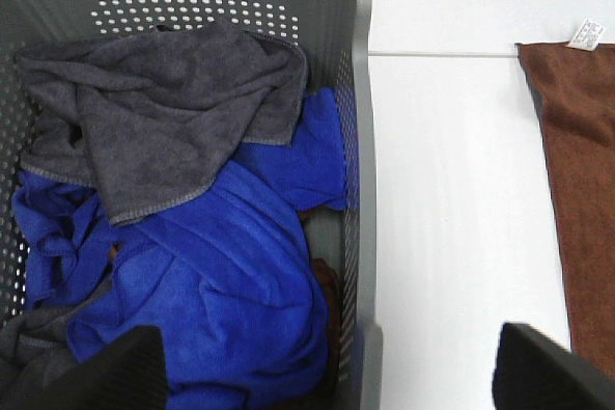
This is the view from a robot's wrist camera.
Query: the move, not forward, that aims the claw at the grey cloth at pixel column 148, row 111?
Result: 14.8 cm left / 0.9 cm up
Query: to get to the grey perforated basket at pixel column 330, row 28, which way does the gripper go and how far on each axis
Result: 0.5 cm right / 7.4 cm up / 32.5 cm forward
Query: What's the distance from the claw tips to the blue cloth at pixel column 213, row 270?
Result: 26.4 cm
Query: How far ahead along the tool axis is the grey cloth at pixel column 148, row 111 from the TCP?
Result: 34.2 cm
